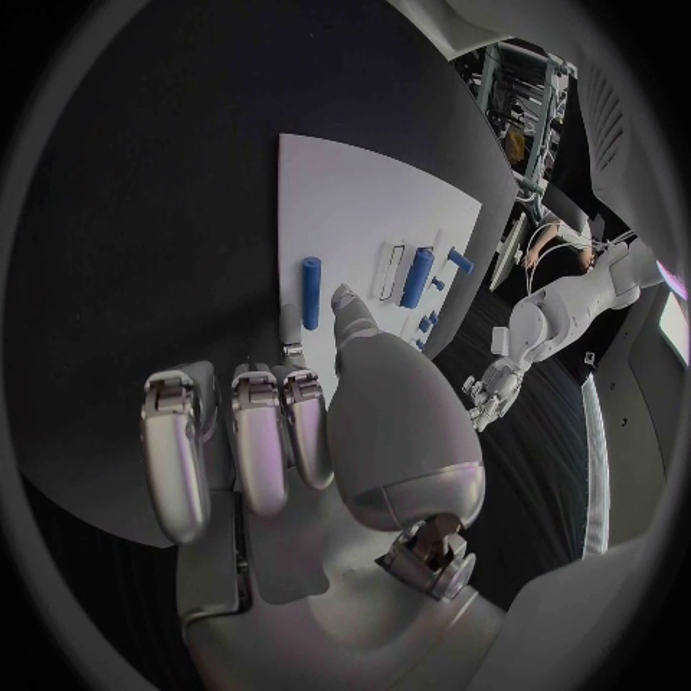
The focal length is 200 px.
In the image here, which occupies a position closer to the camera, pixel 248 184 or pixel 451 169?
pixel 248 184

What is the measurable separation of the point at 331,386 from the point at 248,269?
0.18 meters

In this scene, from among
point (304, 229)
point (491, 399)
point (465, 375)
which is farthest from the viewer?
point (465, 375)

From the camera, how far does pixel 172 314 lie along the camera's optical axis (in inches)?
3.89

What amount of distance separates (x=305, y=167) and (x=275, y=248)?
0.161 ft

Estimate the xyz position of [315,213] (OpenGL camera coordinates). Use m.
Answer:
(-0.018, 0.076, -0.127)

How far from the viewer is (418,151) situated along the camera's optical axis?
148 mm

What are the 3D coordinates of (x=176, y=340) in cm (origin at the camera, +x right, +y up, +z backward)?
(-11.7, 0.3, -10.8)

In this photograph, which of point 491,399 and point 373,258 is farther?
point 491,399

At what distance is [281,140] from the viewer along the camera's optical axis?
8.5cm

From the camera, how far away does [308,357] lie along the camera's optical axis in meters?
0.21

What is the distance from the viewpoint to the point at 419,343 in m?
0.39

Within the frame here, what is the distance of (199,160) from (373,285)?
18.6 cm

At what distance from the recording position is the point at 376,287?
0.720ft

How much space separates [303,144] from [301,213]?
0.04m

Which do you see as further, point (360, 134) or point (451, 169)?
point (451, 169)

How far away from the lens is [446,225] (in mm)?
243

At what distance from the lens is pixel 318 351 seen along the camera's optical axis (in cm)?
21.7

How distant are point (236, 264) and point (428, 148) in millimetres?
206

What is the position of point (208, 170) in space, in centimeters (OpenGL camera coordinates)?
(-7.2, 7.6, -7.3)

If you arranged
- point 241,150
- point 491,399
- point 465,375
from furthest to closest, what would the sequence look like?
point 465,375, point 491,399, point 241,150

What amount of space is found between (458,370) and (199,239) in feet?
4.81

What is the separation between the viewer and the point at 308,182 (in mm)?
110
